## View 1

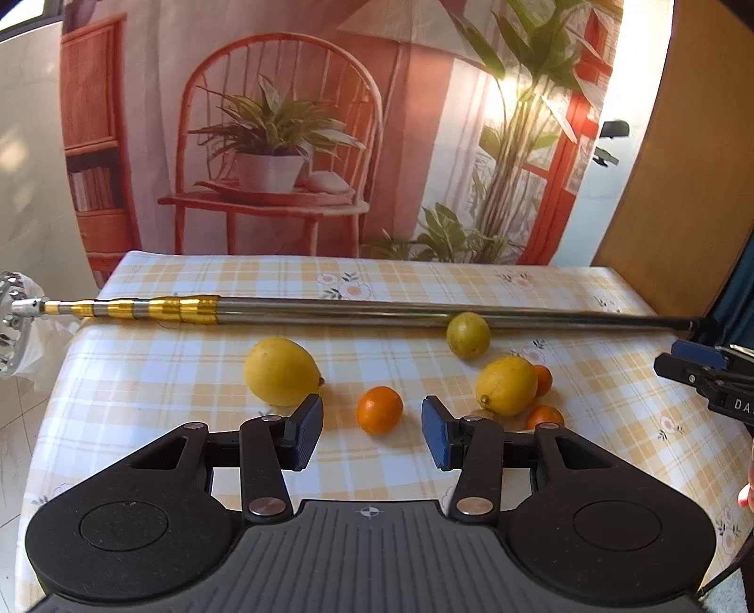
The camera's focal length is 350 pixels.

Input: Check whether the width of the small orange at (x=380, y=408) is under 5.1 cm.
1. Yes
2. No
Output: 1.
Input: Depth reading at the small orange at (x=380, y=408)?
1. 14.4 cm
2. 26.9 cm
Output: 2.
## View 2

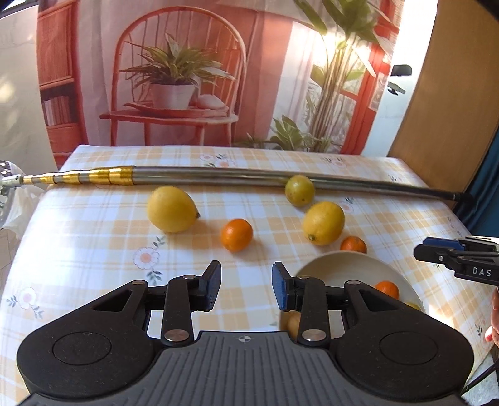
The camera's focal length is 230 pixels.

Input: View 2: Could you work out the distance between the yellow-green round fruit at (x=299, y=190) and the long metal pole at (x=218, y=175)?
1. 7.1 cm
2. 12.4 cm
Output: 2.
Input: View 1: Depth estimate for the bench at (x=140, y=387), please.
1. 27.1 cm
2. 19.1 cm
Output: 1.
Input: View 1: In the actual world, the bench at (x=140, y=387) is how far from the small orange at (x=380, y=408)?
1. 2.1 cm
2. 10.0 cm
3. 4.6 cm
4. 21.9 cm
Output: 4.
